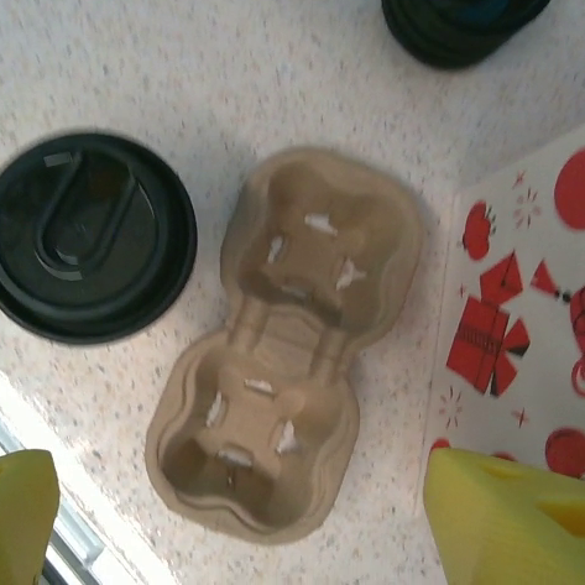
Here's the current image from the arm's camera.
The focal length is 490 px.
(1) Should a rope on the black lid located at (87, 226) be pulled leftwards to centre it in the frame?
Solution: no
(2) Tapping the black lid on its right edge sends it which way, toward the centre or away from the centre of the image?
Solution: away from the centre
